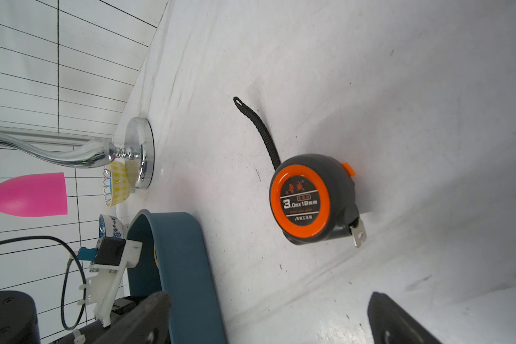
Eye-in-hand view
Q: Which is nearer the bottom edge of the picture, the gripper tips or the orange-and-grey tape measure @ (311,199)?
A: the gripper tips
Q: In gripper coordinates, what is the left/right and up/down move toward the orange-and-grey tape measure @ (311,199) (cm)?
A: 2.5 to the right, then 2.4 up
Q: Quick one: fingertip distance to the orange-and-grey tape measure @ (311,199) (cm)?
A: 5.9
